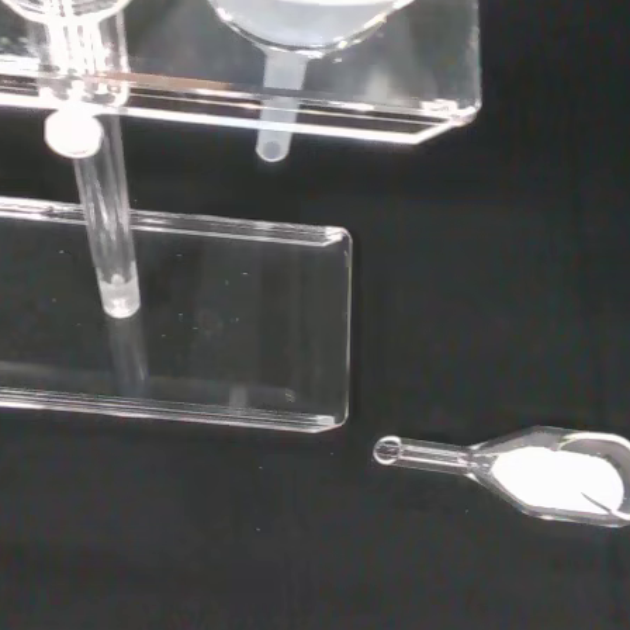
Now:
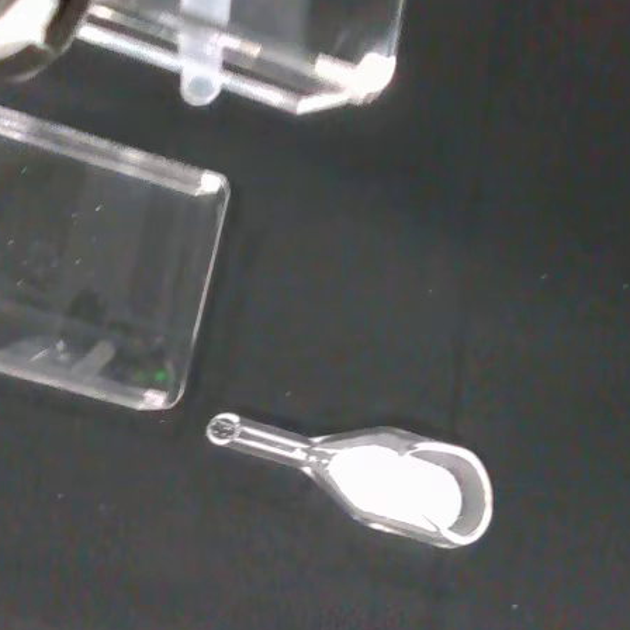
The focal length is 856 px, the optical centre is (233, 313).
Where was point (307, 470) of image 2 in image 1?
[471, 476]
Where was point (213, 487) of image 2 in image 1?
[388, 499]
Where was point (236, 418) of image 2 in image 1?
[398, 439]
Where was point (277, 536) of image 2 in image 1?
[455, 535]
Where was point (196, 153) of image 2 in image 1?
[318, 213]
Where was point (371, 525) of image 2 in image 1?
[542, 517]
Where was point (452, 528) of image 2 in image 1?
[619, 508]
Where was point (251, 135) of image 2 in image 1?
[363, 189]
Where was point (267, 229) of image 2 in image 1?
[394, 267]
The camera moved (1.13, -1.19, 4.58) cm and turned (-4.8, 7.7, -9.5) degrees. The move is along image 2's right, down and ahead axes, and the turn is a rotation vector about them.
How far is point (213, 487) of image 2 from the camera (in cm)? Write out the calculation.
In image 1: (388, 499)
Lens distortion: small
Corrected for the turn = (388, 499) rotated by (4.8, -7.7, 9.5) degrees = (244, 436)
Disparity in y = 436 - 487 = -51 px
Pixels from centre = 436 - 313 = 123 px
Depth = (focal length × move down - pixels from centre × move ahead) / disparity = (856 × (-1.19) - 123 × 4.58) / (-51) = (-1018.64 - 563.34) / (-51) = -1581.98 / (-51) = 31.0 cm
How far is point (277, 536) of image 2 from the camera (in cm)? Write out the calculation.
In image 1: (455, 535)
Lens distortion: small
Corrected for the turn = (455, 535) rotated by (4.8, -7.7, 9.5) degrees = (301, 479)
Disparity in y = 479 - 536 = -57 px
Pixels from centre = 479 - 313 = 166 px
Depth = (focal length × move down - pixels from centre × move ahead) / disparity = (856 × (-1.19) - 166 × 4.58) / (-57) = (-1018.64 - 760.28) / (-57) = -1778.92 / (-57) = 31.2 cm
